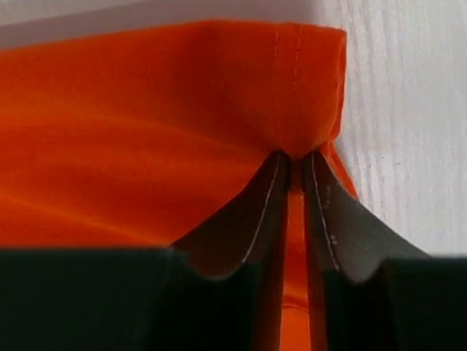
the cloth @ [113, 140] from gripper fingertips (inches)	2
